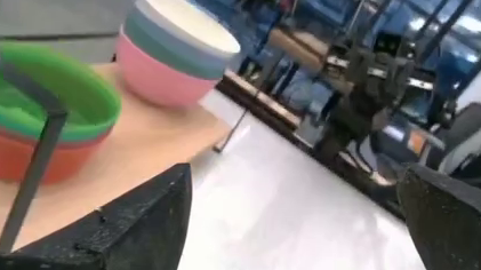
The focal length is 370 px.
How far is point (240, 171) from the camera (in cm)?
59.3
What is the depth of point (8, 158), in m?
0.258
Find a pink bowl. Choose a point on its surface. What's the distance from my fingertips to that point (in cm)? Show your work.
Where the fingertips would meet: at (297, 180), depth ~ 11.0 cm
Pink bowl: at (169, 88), depth ~ 46.8 cm
Ahead = object depth - fingertip depth = 46.8 - 11.0 = 35.8 cm
Right of the fingertips ~ -12.8 cm
Down from the fingertips ~ -5.3 cm
Straight-line distance = sqrt(ahead**2 + right**2 + down**2) = sqrt(35.8**2 + (-12.8)**2 + (-5.3)**2) = 38.4 cm
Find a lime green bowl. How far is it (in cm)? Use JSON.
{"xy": [85, 93], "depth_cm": 33.7}
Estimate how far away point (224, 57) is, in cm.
47.8
